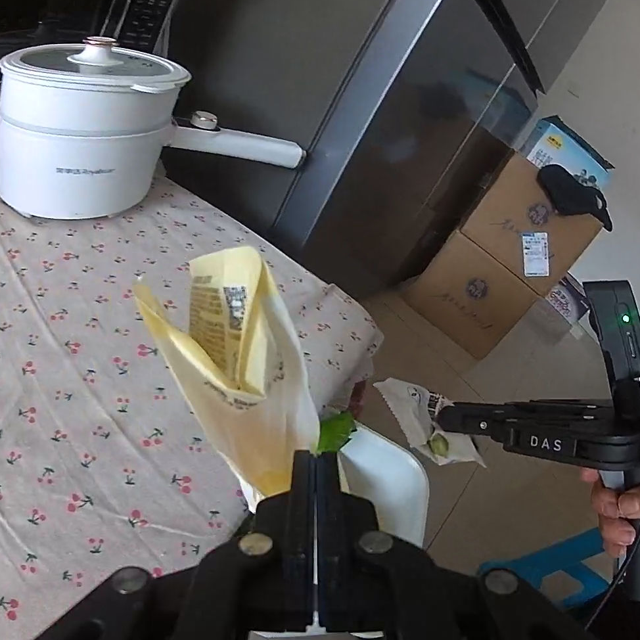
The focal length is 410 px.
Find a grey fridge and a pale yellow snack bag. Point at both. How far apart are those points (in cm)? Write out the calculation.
Grey fridge: pixel (406, 65), depth ≈ 43.5 cm
Pale yellow snack bag: pixel (253, 382), depth ≈ 13.7 cm
Difference in the image plane ≈ 43.9 cm
Depth difference = 43.5 - 13.7 = 29.8 cm
Distance = √(difference in the image plane² + depth difference²) = √(43.9² + 29.8²) = 53.1 cm
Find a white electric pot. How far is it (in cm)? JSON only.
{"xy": [85, 124], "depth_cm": 29.5}
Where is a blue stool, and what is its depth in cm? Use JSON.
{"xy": [567, 557], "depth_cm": 52.5}
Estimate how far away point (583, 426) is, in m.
0.181
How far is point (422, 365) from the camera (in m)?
1.073
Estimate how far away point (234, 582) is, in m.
0.067
